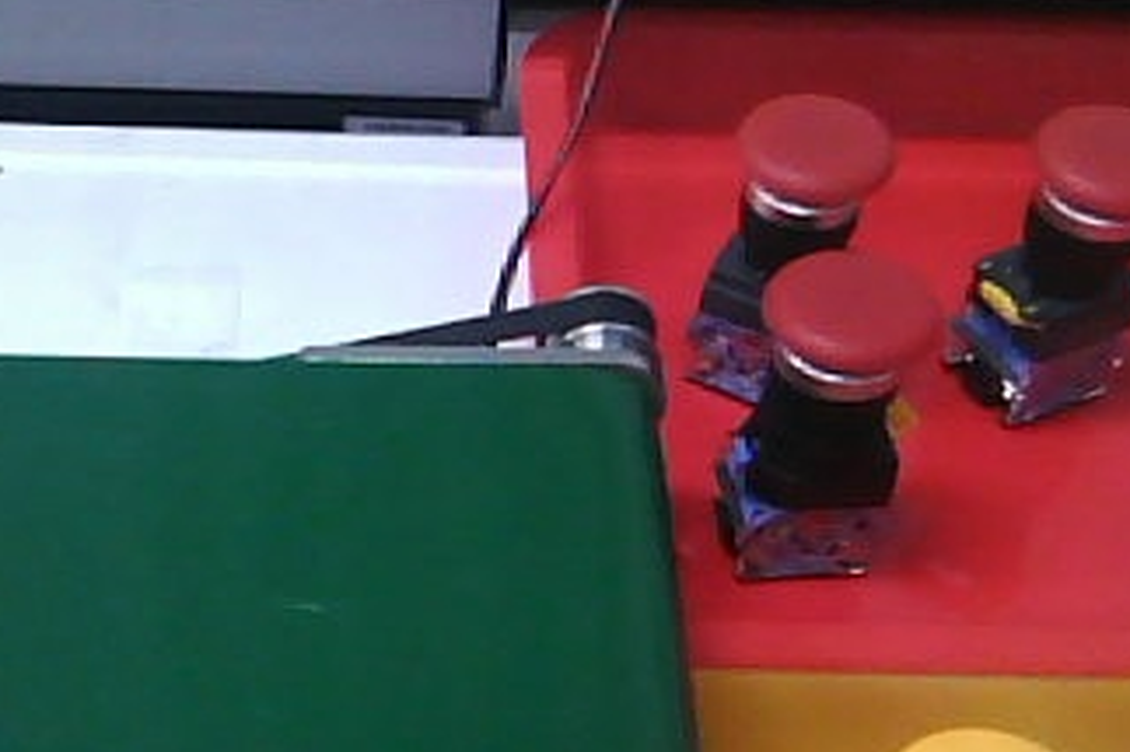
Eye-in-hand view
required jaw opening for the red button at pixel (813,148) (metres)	0.04
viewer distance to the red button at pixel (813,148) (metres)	0.41
